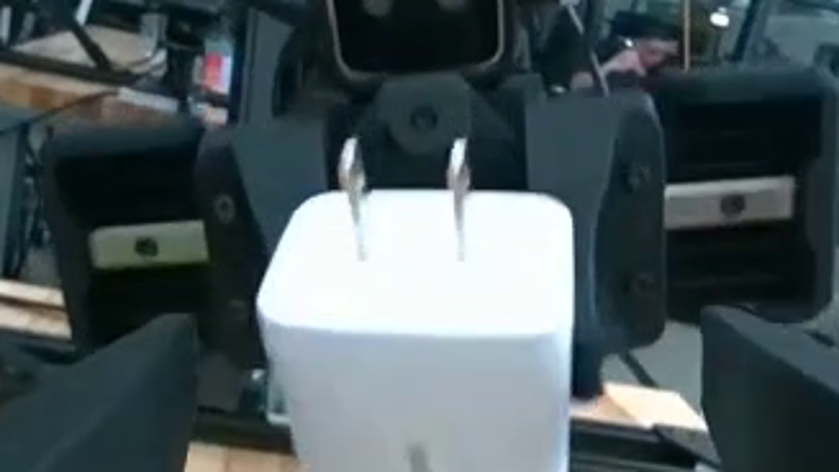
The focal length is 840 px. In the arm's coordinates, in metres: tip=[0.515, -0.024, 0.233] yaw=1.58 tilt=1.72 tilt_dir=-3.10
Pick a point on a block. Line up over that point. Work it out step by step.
Block: at (419, 362)
Where the gripper would land: (469, 354)
Gap right in the image ≈ -0.007 m
Gap up in the image ≈ -0.009 m
Image right, in the arm's axes = (cos(yaw), sin(yaw)) = (cos(1.58), sin(1.58)) = (-0.009, 1.000)
Image up, in the arm's axes = (-sin(yaw), cos(yaw)) = (-1.000, -0.009)
Move = gap right × image right + gap up × image up = -0.007 × (-0.009, 1.000) + (-0.009) × (-1.000, -0.009) = (0.009, -0.007) m
Goal = tip + move = (0.515, -0.024) + (0.009, -0.007) = (0.524, -0.031) m
Length of the move = √(0.009² + (-0.007)²) = 0.011 m
Lined up before the move (within 0.02 m)? 0.011 < 0.02, so yes
